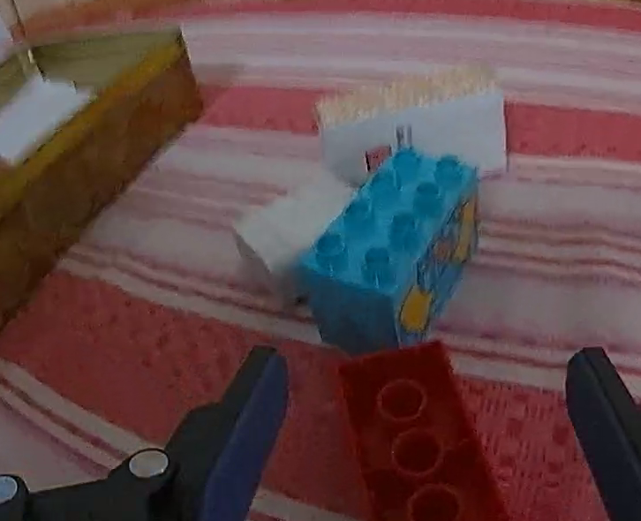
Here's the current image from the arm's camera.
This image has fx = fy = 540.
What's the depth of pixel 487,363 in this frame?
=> 0.162 m.
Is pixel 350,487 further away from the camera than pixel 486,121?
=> No.
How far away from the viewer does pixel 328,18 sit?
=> 0.401 m.
